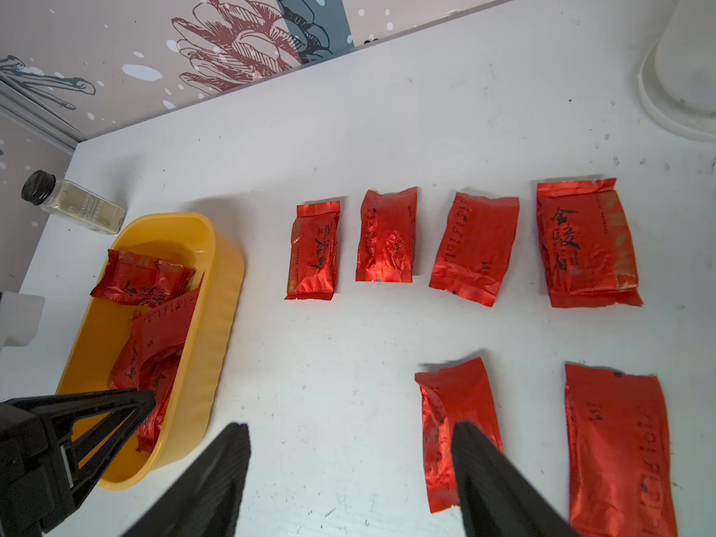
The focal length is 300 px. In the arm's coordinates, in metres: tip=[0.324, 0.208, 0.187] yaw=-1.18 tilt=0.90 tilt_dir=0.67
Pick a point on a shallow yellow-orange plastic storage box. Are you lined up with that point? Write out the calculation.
Shallow yellow-orange plastic storage box: at (177, 237)
Going straight down, the gripper lands at: (419, 413)
Gap right in the image: about -0.273 m
Gap up in the image: about 0.180 m
Image right, in the arm's axes = (cos(yaw), sin(yaw)) = (cos(-1.18), sin(-1.18)) = (0.381, -0.925)
Image up, in the arm's axes = (-sin(yaw), cos(yaw)) = (0.925, 0.381)
Move = gap right * image right + gap up * image up = -0.273 * (0.381, -0.925) + 0.180 * (0.925, 0.381) = (0.062, 0.321) m
New position = tip + move = (0.324, 0.208) + (0.062, 0.321) = (0.386, 0.529) m
Length of the move = sqrt(0.062^2 + 0.321^2) = 0.327 m
Lined up (within 0.02 m)? 0.327 >= 0.02, so no
